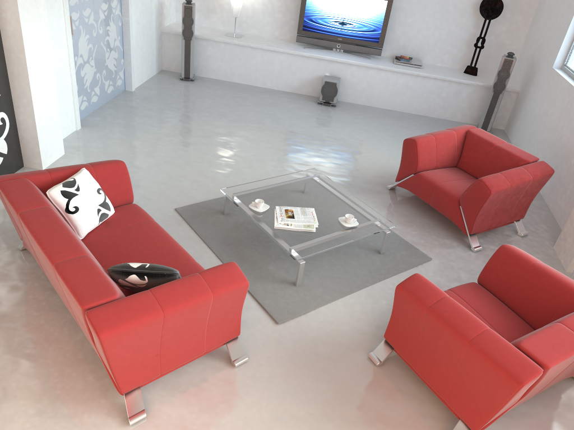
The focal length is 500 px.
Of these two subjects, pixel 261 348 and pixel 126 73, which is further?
pixel 126 73

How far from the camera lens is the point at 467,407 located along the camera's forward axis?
2.83m

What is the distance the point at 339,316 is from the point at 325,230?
0.76 meters

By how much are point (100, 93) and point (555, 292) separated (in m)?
5.61

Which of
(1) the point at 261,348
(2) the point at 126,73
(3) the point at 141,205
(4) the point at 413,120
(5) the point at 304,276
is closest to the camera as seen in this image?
(1) the point at 261,348

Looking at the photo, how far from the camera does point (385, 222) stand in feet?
14.3

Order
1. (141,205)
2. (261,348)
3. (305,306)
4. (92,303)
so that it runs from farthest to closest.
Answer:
(141,205), (305,306), (261,348), (92,303)

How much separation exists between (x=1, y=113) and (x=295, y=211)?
2792 mm

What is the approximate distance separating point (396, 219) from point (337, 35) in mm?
3950

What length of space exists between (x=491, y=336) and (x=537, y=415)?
92cm

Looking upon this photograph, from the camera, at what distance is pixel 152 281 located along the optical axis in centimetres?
280

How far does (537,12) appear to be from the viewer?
7210 millimetres

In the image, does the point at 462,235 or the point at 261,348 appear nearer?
the point at 261,348

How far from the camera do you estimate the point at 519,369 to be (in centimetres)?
250

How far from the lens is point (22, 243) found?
394 cm

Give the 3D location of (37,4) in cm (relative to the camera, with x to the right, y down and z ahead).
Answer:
(-219, -185, 437)

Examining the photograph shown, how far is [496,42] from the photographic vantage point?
7.63 meters

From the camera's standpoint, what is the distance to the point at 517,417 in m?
3.12

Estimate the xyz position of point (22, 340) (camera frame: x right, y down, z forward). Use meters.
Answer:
(-1.67, 0.79, 3.15)

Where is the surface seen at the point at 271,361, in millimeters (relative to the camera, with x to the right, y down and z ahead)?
(-105, 959, 3253)

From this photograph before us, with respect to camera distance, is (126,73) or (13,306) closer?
(13,306)

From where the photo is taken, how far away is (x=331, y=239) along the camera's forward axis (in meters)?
4.01

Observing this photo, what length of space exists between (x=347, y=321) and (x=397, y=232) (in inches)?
56.2
